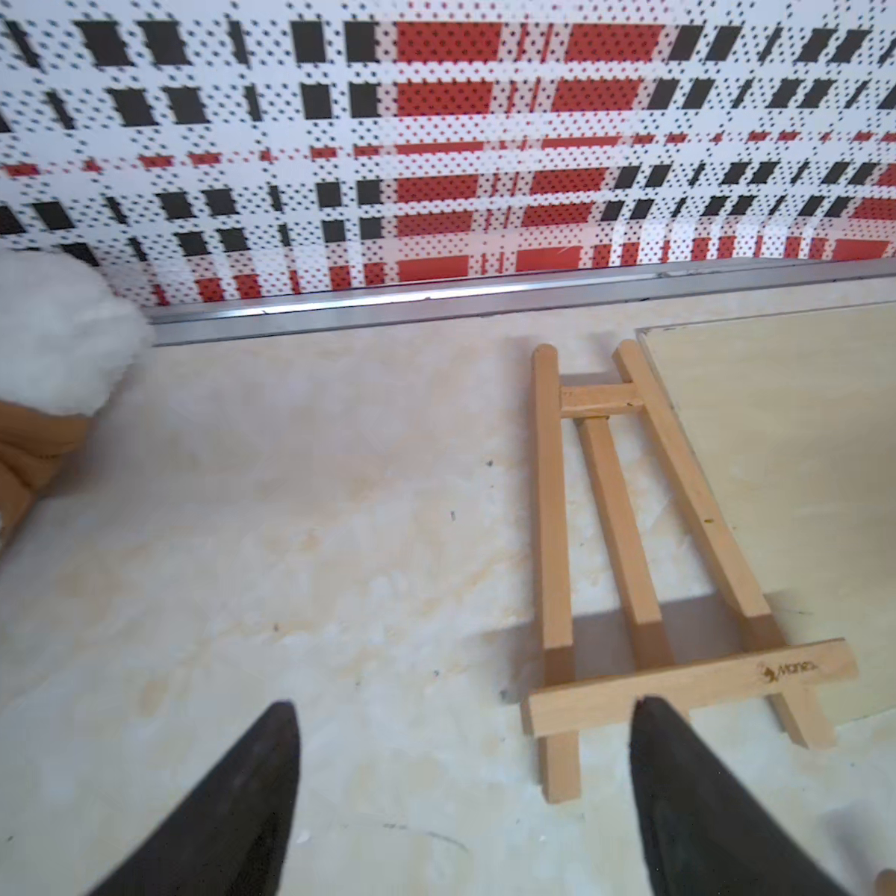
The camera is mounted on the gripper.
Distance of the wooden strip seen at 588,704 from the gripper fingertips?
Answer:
191 mm
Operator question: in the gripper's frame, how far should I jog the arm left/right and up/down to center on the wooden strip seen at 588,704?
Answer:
64 mm right / 141 mm down
